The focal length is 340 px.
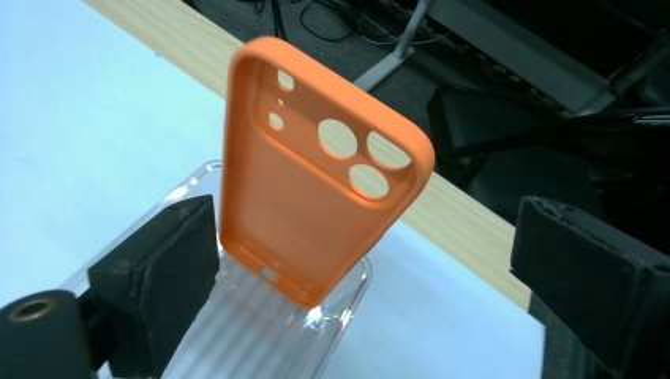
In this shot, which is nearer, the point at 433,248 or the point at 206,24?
the point at 433,248

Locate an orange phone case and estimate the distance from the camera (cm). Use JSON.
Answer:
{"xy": [316, 196], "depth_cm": 14.9}

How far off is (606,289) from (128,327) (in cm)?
8.9

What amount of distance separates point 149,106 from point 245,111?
0.178 metres

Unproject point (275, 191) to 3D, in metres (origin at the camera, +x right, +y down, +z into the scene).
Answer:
(-0.027, 0.001, 0.161)

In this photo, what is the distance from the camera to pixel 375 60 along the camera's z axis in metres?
1.542

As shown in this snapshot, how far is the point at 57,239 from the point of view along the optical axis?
200mm

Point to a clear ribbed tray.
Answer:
(261, 332)

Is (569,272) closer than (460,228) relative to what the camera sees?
Yes

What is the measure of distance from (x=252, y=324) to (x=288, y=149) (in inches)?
4.72

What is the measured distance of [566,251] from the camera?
0.248 ft

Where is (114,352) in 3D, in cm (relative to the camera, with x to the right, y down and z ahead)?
(-4.0, 3.0, 6.2)

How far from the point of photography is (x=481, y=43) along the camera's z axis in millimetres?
1374

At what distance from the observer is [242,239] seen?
0.679 feet

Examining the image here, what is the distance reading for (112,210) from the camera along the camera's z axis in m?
0.218

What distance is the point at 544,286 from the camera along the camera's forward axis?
0.082 meters

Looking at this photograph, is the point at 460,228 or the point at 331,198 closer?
the point at 331,198

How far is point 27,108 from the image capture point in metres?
0.239

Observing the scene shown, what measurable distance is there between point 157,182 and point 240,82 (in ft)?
0.496
